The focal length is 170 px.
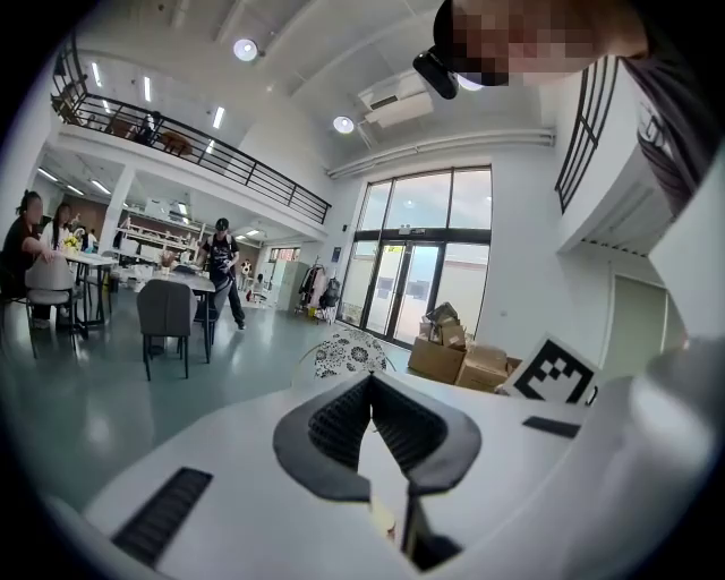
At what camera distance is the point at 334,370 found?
34.64 inches

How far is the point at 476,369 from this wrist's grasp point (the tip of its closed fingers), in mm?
2275

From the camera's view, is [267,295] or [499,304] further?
[267,295]

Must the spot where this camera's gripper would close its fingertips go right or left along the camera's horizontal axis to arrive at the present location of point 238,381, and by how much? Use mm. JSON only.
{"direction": "left", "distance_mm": 1111}

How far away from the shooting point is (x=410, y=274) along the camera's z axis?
3.754m

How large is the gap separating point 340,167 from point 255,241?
14.847 feet

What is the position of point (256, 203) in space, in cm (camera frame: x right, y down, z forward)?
(-255.2, -202.9, 341.4)

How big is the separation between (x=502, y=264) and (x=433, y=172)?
2833 millimetres

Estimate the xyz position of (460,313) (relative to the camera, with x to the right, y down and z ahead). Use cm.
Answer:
(184.7, 47.3, 300.9)

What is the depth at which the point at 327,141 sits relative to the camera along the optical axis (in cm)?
435.8

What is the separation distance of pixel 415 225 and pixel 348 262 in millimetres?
2049

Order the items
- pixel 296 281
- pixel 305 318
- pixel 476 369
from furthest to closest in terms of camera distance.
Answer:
pixel 296 281 → pixel 305 318 → pixel 476 369

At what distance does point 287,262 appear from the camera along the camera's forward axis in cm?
544.3

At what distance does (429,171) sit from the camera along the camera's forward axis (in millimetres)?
3676

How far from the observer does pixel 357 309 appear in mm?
4443

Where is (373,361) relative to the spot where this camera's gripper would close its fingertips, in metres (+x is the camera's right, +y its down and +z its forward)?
(0.042, 0.355, 0.794)

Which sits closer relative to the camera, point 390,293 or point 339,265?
point 390,293

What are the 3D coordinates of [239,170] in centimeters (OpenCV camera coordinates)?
(-296.2, -281.7, 303.6)

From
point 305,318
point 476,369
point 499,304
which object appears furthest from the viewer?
point 305,318

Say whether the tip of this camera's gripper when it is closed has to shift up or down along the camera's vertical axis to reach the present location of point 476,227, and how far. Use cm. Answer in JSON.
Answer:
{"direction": "up", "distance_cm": 129.7}

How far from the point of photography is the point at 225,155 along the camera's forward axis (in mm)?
2714

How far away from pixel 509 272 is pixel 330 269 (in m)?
4.202

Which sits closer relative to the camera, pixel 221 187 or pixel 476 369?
pixel 476 369

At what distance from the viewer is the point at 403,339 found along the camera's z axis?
3596 millimetres

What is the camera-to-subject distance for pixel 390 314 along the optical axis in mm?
3863

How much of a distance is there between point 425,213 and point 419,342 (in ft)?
9.535

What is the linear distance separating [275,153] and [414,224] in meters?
4.118
